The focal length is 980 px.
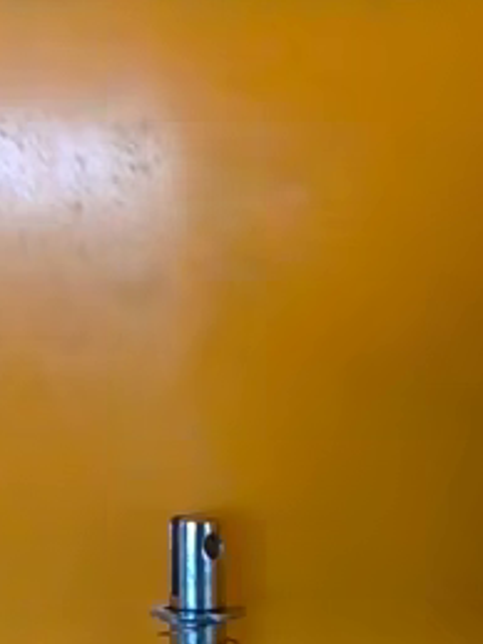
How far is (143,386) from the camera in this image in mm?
106

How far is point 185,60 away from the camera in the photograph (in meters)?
0.106

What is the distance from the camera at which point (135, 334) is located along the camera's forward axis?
0.348 feet

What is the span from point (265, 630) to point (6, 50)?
0.226 ft

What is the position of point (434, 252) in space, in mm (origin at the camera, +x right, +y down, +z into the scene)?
(20, -7, 105)

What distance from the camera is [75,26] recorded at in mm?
106

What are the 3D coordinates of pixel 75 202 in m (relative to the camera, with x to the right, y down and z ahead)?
(-0.018, -0.013, 0.106)

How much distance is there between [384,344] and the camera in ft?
0.346

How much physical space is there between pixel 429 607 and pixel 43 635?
0.043m

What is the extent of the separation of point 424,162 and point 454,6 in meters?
0.016

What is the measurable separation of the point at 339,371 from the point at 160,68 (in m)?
0.037

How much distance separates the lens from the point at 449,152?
0.105 meters

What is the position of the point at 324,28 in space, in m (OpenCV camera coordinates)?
(0.009, -0.030, 0.105)

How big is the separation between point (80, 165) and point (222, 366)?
2.6cm

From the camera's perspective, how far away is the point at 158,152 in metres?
0.106

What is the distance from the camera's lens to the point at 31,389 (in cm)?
10.6

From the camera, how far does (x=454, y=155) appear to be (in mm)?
105
